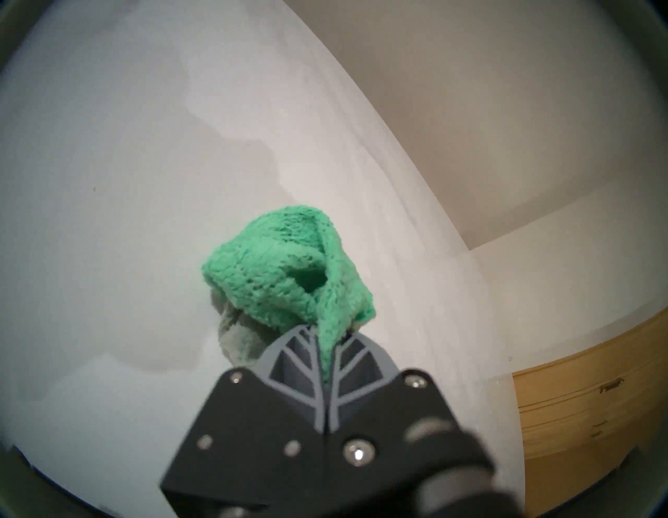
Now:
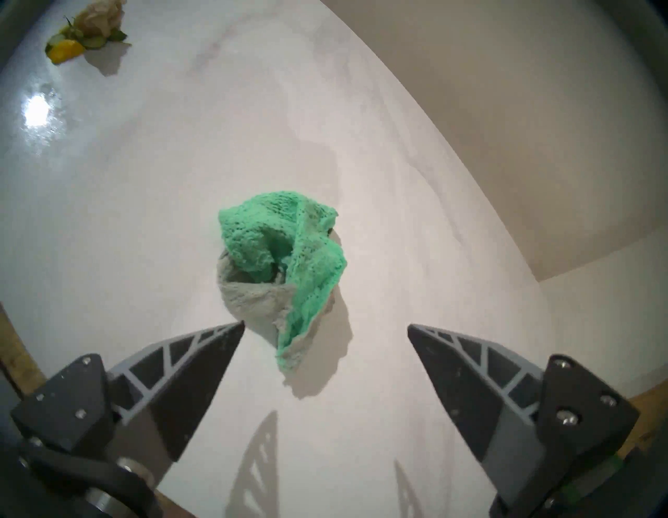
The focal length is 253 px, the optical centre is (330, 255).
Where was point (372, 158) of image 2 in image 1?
[325, 138]
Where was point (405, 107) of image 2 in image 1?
[343, 81]
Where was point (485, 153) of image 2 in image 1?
[416, 131]
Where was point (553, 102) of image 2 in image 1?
[485, 80]
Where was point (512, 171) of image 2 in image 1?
[442, 149]
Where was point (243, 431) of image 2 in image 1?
out of view
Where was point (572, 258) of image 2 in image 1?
[498, 227]
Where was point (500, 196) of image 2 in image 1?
[430, 173]
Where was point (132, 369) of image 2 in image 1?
on the gripper
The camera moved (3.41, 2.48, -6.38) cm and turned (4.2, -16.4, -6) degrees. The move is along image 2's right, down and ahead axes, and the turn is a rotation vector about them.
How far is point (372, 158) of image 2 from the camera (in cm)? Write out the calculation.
Same point in image 1: (325, 138)
Lens distortion: small
Without the rotation = (325, 138) rotated by (-4.2, 16.4, 6) degrees = (410, 159)
Parallax in x = 410 - 372 = 38 px
Pixels from centre = 410 - 330 = 80 px
Depth = (focal length × move right - pixels from centre × move ahead) / parallax = (253 × 3.41 - 80 × (-6.38)) / 38 = (862.73 - (-510.4)) / 38 = 1373.13 / 38 = 36.1 cm
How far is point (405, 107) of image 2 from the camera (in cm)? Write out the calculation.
Same point in image 1: (343, 81)
Lens distortion: too large to triangulate
Depth ≈ 56.7 cm
